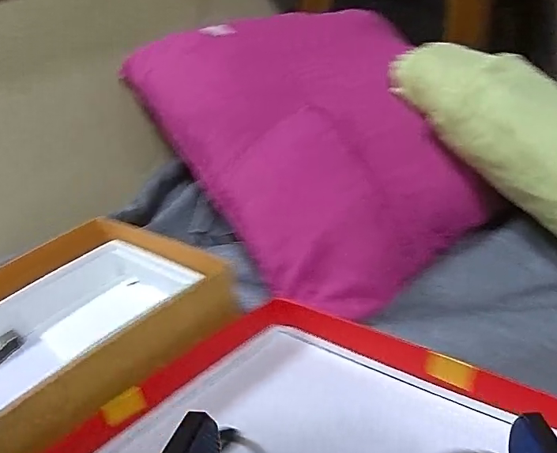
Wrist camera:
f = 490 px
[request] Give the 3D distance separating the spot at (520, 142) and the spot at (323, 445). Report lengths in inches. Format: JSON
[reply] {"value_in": 11}
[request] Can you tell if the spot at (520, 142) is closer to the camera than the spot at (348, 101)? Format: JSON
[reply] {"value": true}
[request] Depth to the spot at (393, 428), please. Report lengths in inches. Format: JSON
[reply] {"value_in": 10}
